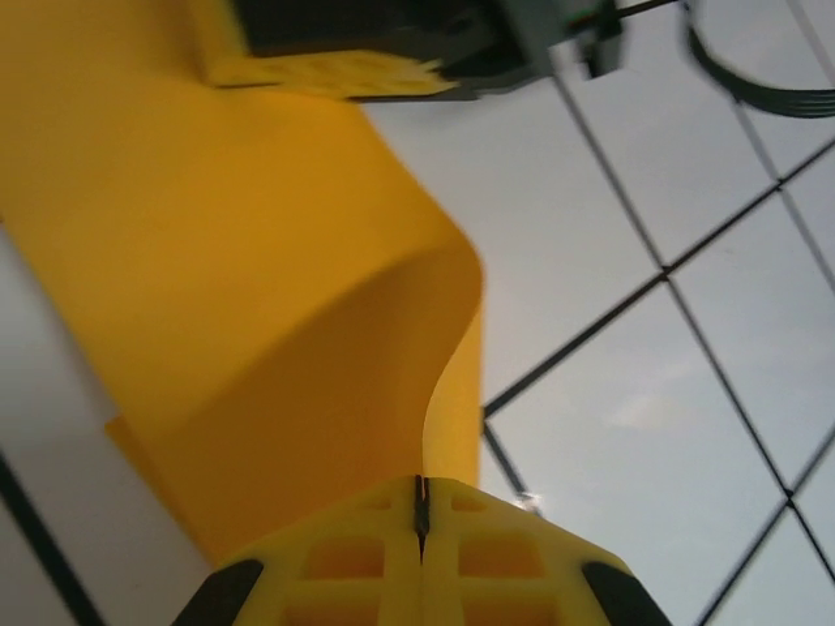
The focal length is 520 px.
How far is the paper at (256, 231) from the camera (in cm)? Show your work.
Real size ~ 9.5 cm
Opposite edges: (69, 327), (396, 160)
Size in pixels = sqrt((396 - 69)**2 + (327 - 160)**2) = 367 px
Depth = focal length * real size / size in pixels = 520 * 9.5 / 367 = 13.5 cm
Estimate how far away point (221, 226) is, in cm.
12.9
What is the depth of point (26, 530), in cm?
10.2
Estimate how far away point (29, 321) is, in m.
0.109
